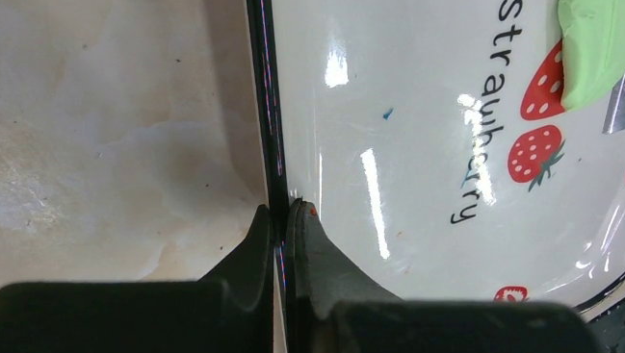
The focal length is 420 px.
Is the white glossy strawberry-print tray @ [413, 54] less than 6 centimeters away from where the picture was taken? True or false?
false

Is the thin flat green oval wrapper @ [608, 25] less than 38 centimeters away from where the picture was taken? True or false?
true

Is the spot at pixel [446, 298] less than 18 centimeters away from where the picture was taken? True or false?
false

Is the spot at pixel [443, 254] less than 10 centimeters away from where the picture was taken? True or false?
false

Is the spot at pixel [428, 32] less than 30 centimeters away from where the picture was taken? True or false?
true

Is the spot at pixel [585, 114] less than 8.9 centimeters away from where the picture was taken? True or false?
false

